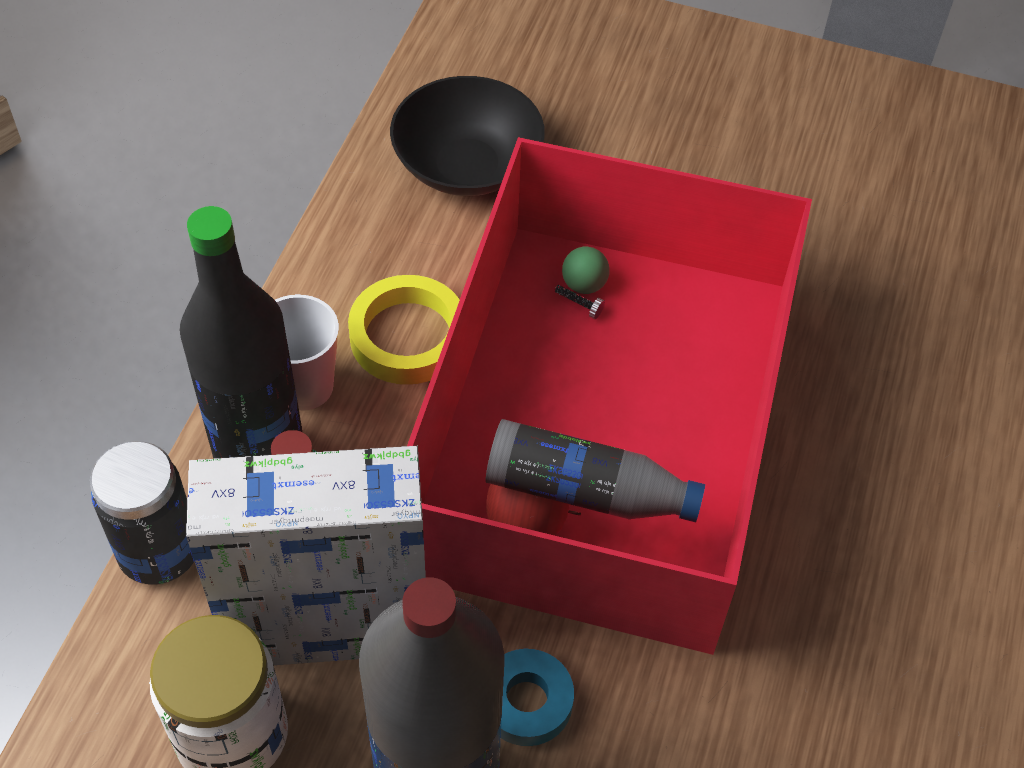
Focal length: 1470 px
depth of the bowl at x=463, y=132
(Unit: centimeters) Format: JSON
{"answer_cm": 145}
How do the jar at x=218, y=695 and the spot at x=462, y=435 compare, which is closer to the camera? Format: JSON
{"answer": "jar at x=218, y=695"}
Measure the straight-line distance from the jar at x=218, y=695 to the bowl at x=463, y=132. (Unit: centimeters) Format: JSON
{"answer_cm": 67}
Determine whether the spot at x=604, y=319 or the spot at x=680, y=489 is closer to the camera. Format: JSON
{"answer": "spot at x=680, y=489"}
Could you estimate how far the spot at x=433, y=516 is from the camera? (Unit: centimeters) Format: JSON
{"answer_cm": 108}
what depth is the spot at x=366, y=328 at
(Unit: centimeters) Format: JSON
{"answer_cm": 131}
